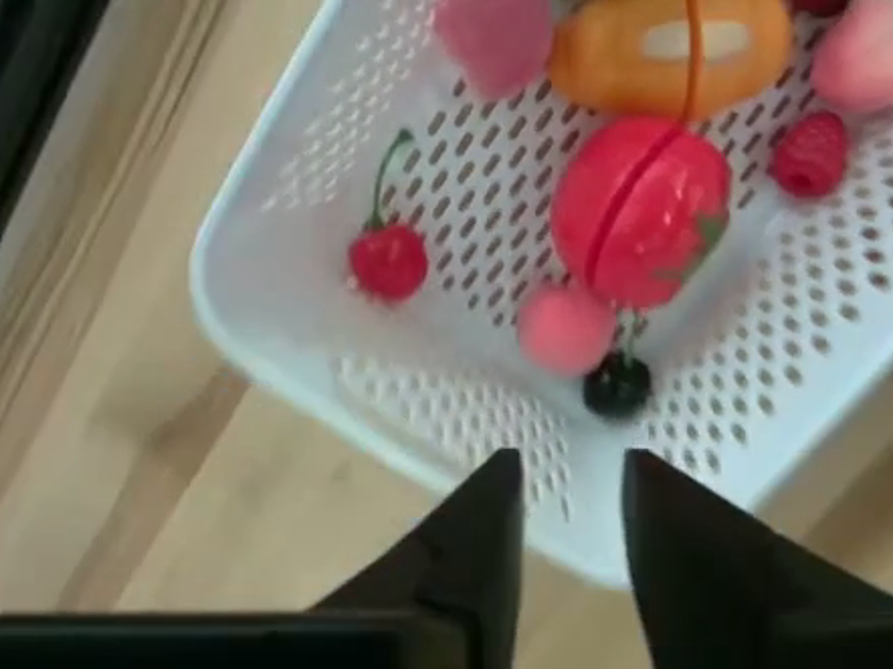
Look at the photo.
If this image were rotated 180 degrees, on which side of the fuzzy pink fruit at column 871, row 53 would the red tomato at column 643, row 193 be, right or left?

right

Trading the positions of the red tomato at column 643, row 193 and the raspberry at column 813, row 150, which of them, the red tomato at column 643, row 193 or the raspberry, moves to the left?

the raspberry

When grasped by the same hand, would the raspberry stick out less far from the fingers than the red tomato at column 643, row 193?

yes

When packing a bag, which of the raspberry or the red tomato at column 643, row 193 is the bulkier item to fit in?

the red tomato

